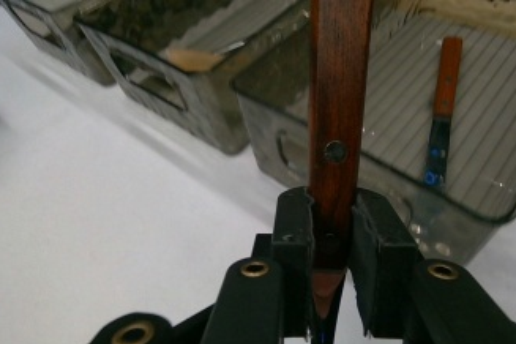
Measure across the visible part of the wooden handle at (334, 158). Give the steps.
Actual span ≈ 1.2 cm
Edge pixels: (310, 158), (359, 159)
Apparent span = √((359 - 310)² + (159 - 158)²) = 49 px
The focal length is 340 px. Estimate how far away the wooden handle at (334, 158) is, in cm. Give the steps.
Depth = focal length × actual span / apparent span = 340 × 1.2 / 49 = 8.3 cm
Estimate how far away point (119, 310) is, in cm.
20.8
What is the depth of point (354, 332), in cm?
18.5
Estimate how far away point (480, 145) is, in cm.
24.2
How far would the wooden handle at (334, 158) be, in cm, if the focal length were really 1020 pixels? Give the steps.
Depth = focal length × actual span / apparent span = 1020 × 1.2 / 49 = 25.0 cm
